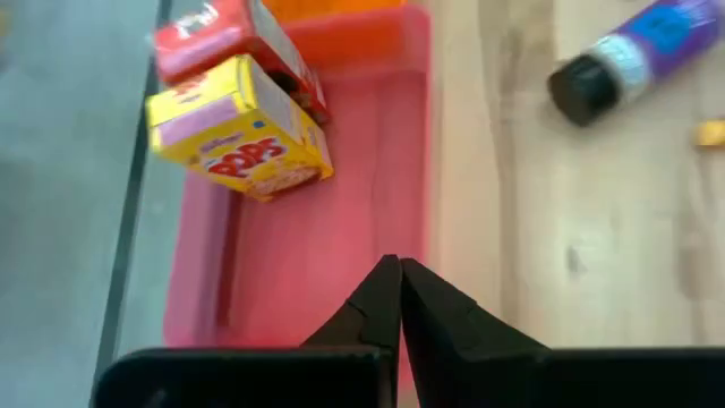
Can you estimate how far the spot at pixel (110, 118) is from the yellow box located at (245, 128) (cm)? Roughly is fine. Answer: 181
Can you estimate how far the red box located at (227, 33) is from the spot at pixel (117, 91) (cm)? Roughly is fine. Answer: 182
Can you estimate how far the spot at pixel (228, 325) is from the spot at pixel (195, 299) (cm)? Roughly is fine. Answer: 4
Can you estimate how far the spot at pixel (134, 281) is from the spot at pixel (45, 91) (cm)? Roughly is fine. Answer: 114
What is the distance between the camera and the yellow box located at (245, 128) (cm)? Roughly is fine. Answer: 22
